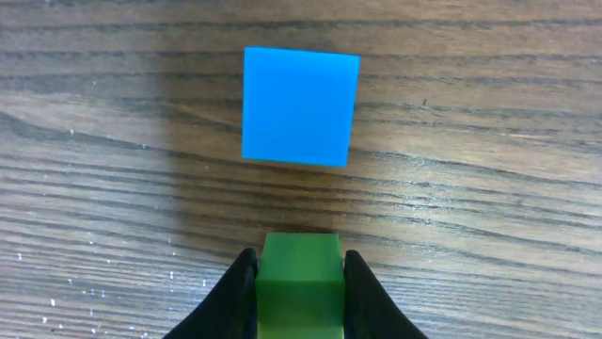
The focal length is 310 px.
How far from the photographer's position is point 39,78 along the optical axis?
0.098 metres

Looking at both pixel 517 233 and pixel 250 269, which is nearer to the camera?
pixel 250 269

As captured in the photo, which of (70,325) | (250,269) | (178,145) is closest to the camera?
(250,269)

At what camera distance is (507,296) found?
116 mm

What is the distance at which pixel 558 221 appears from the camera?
10.6 centimetres

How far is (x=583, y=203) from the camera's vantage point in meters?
0.104

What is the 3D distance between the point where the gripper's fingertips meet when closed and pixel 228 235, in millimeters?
31

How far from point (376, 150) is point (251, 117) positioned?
1.83 inches

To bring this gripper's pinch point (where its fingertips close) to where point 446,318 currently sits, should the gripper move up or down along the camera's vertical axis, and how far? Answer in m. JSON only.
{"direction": "down", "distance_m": 0.027}

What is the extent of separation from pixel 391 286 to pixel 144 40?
12.0 cm

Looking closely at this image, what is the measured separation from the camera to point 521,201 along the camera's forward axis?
105 millimetres

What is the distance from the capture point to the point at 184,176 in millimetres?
107

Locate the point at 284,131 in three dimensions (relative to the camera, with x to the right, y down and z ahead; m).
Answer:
(-0.004, -0.010, 0.074)

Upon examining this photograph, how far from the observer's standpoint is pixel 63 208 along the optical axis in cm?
11.2

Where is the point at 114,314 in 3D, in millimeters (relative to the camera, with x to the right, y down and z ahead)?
(-77, 58, 126)

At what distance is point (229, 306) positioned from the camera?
64 mm

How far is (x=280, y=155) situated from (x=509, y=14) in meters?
0.080

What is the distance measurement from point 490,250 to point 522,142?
40 mm

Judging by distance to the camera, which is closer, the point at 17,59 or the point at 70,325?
the point at 17,59

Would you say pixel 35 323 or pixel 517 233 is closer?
pixel 517 233

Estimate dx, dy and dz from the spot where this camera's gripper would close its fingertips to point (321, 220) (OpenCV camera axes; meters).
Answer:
(0.007, -0.013, 0.011)

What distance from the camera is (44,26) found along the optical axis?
0.309 feet

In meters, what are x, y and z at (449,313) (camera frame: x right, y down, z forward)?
(0.059, 0.055, 0.120)

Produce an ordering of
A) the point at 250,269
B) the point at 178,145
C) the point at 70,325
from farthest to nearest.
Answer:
the point at 70,325 > the point at 178,145 > the point at 250,269

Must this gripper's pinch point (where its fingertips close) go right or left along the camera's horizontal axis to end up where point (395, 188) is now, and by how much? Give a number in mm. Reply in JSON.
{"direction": "right", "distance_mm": 32}

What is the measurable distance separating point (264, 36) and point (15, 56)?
0.259ft

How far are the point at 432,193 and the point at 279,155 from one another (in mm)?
59
